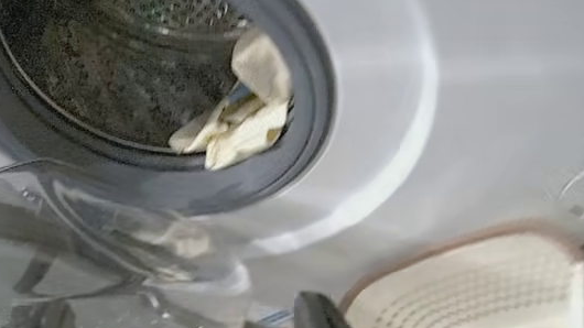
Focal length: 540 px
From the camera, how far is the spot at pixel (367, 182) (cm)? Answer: roughly 53.8 centimetres
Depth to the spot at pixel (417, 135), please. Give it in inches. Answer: roughly 18.6 inches
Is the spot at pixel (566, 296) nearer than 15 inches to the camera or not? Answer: no
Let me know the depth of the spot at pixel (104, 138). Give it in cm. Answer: roughly 59.1 centimetres
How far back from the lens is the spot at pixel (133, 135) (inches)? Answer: roughly 24.1 inches
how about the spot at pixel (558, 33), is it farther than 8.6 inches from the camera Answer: yes
